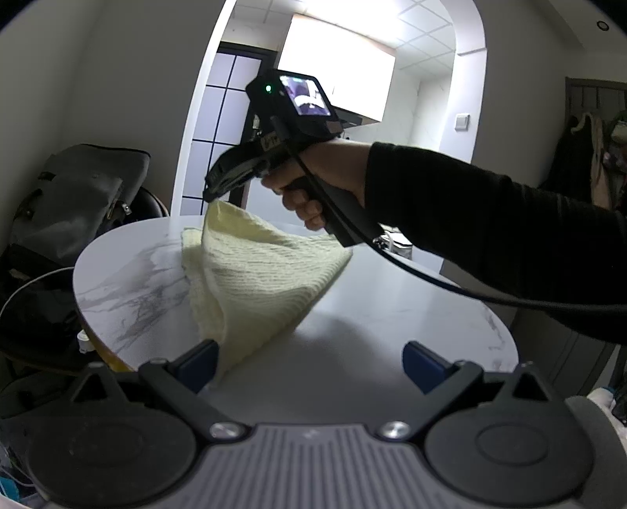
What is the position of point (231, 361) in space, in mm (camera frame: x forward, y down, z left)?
(158, 49, 46)

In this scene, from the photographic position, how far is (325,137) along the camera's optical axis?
23.9 centimetres

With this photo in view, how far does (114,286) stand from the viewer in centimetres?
20.4

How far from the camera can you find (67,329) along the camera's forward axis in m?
0.432

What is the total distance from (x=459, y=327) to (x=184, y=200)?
2632mm

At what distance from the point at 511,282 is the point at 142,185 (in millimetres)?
965

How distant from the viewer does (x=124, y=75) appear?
617 millimetres

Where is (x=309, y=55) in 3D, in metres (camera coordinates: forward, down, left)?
(1.828, -1.777, 0.009)

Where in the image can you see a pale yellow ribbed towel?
[255,282]

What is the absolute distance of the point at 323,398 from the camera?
0.151 metres

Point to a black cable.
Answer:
(432, 280)

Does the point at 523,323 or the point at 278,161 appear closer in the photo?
the point at 278,161

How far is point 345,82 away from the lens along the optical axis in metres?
1.990

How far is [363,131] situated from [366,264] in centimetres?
258.3

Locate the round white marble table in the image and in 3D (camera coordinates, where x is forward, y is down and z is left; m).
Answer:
(392, 298), at (0.332, 0.025, -0.096)

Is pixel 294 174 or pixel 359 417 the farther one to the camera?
pixel 294 174

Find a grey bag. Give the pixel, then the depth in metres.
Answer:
(78, 196), 0.535 metres

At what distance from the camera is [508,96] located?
1012 mm

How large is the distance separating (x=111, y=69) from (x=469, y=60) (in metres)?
1.593

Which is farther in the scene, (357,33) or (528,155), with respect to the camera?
(357,33)

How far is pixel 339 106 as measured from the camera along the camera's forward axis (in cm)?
206.6
